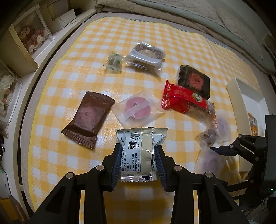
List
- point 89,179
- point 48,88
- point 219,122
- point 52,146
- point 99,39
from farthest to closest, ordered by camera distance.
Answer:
1. point 99,39
2. point 219,122
3. point 48,88
4. point 52,146
5. point 89,179

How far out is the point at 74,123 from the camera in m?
0.146

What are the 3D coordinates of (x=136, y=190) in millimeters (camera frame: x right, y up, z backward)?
(-2, -106, -137)

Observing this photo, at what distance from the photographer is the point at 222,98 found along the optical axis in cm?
22.4

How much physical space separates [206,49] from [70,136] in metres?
0.513

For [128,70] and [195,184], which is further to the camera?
[128,70]

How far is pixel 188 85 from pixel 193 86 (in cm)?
1.1

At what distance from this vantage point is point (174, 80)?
8.71 inches

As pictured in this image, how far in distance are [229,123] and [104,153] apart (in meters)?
0.288

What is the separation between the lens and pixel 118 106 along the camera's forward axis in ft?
0.587

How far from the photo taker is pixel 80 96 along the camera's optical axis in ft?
0.568

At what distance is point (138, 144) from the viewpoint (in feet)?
0.367

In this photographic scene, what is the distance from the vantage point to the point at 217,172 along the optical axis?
5.99 inches

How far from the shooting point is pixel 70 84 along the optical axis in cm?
17.6

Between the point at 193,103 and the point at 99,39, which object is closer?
the point at 193,103

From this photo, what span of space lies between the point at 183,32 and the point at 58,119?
1.792ft

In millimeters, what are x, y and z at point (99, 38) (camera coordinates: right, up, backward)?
(-114, 238, -237)
